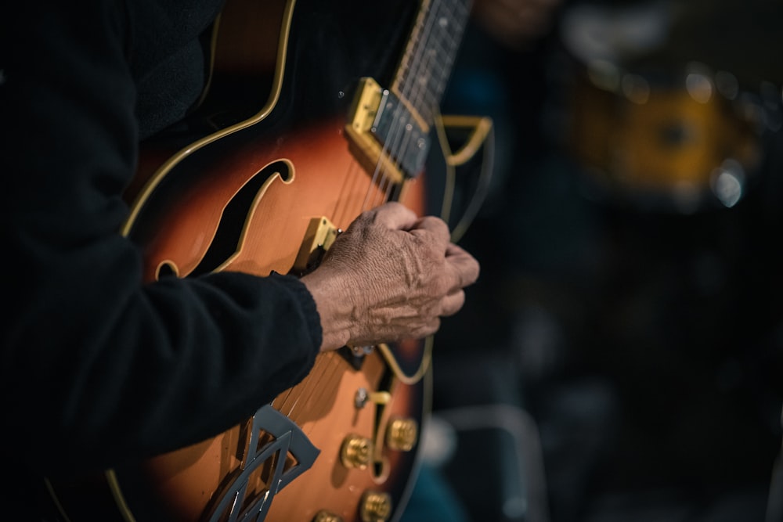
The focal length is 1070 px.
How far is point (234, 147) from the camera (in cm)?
76.7
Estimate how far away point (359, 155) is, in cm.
87.1
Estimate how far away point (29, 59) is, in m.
0.635
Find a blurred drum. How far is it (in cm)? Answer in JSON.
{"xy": [664, 138], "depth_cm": 191.6}
